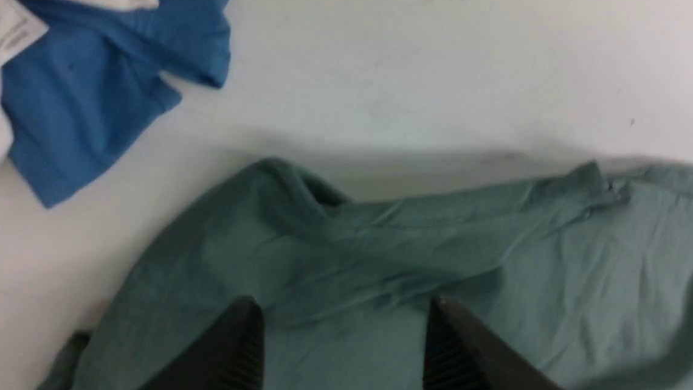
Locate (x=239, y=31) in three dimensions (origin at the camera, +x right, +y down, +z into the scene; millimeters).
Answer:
(-58, -88, 294)

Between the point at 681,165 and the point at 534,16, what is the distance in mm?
166

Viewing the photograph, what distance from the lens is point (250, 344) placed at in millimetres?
96

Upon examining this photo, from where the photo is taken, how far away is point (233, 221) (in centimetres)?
28.7

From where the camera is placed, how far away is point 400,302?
0.322 metres

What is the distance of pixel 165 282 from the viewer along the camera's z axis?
27.2 centimetres

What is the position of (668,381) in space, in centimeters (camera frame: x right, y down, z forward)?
(21.6, 12.5, 37.2)

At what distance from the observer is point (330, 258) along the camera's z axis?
30.5 cm

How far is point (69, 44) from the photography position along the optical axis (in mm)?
230

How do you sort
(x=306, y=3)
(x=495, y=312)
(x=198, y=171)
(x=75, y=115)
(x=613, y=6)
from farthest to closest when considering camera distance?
1. (x=613, y=6)
2. (x=495, y=312)
3. (x=306, y=3)
4. (x=198, y=171)
5. (x=75, y=115)

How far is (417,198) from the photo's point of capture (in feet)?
1.087

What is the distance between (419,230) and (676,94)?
9.95 inches

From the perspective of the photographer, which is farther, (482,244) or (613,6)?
(613,6)

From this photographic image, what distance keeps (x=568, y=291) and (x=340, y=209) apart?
17.4cm

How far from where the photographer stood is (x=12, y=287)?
248 mm

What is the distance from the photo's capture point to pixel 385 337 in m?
0.319

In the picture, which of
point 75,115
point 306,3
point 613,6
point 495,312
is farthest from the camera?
point 613,6

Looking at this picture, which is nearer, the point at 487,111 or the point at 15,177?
the point at 15,177

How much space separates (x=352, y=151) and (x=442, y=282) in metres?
0.097

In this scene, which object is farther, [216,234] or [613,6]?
[613,6]

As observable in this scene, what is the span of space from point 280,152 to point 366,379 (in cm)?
13.8

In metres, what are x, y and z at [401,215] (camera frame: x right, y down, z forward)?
(0.033, 0.012, 0.325)

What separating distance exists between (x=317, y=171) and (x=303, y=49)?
69mm
